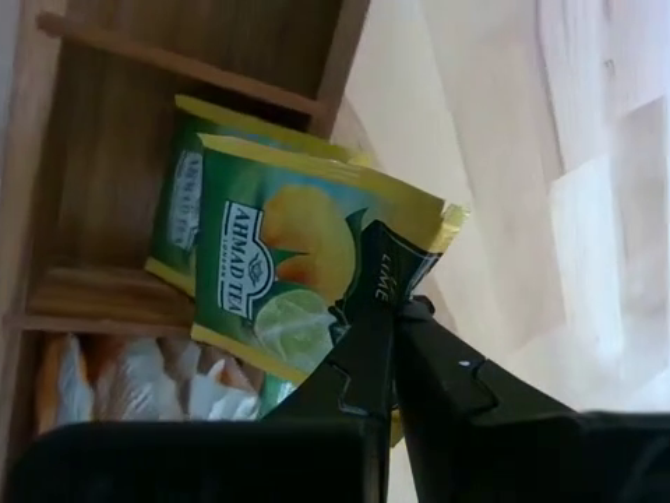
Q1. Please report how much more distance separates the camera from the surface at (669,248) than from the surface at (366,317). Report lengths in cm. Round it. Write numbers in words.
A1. Nineteen centimetres.

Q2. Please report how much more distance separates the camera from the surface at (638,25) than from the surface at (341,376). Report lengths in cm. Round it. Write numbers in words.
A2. Fifteen centimetres.

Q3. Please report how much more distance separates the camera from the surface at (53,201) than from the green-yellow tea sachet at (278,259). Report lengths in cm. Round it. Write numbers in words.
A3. Two centimetres.

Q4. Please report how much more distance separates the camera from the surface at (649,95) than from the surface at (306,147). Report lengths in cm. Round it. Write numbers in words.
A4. Eleven centimetres.

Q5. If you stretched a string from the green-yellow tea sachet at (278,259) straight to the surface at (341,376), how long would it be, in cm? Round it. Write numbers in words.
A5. Five centimetres.

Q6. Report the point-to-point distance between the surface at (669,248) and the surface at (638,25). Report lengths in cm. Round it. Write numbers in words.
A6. Fifteen centimetres.

